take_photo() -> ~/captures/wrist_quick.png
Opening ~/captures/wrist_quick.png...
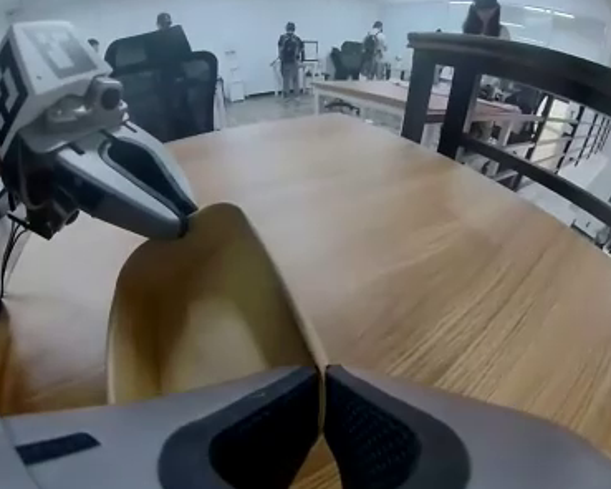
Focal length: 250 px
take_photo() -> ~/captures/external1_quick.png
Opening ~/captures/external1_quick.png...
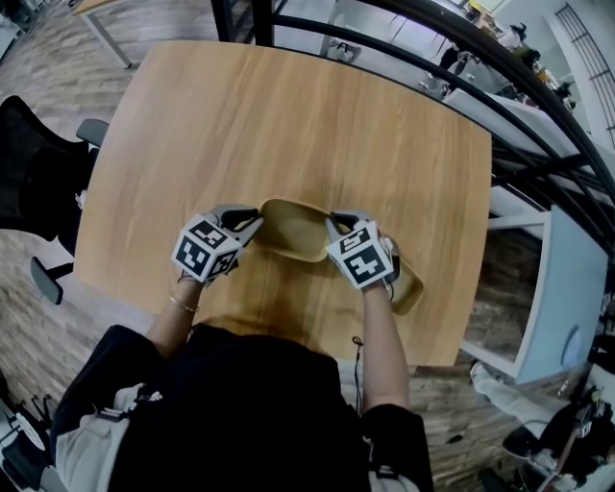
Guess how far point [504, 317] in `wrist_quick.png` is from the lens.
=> The depth is 0.19m.
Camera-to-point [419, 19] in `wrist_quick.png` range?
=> Somewhere near 3.87m.
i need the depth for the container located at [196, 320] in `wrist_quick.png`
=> Around 0.17m.
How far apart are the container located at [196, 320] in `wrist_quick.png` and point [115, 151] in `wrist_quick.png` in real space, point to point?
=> The distance is about 0.15m.
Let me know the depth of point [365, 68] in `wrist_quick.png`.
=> I'd estimate 3.59m.
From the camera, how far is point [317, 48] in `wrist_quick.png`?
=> It's about 4.97m away.
